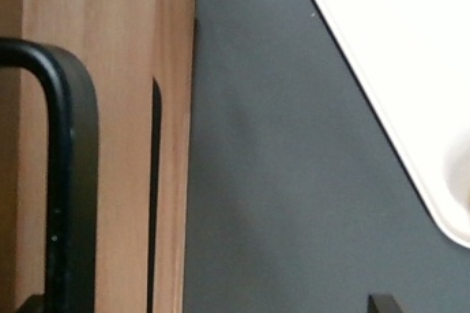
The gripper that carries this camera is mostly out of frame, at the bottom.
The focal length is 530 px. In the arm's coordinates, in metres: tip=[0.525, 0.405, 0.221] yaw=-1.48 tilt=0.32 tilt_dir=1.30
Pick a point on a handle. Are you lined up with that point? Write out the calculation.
Handle: at (68, 206)
Spot straight below the gripper: (327, 189)
Offset right in the image ≈ -0.016 m
Offset up in the image ≈ 0.037 m (measured in the arm's xy plane; from this camera angle, the point appears below the landing spot)
Image right, in the arm's axes = (cos(yaw), sin(yaw)) = (cos(-1.48), sin(-1.48)) = (0.091, -0.996)
Image up, in the arm's axes = (-sin(yaw), cos(yaw)) = (0.996, 0.091)
Move = offset right * image right + offset up * image up = -0.016 * (0.091, -0.996) + 0.037 * (0.996, 0.091) = (0.035, 0.019) m
Target = tip + move = (0.525, 0.405) + (0.035, 0.019) = (0.560, 0.424) m
Length of the move = sqrt(0.035^2 + 0.019^2) = 0.040 m
Lined up (within 0.02 m)? 0.040 >= 0.02, so no
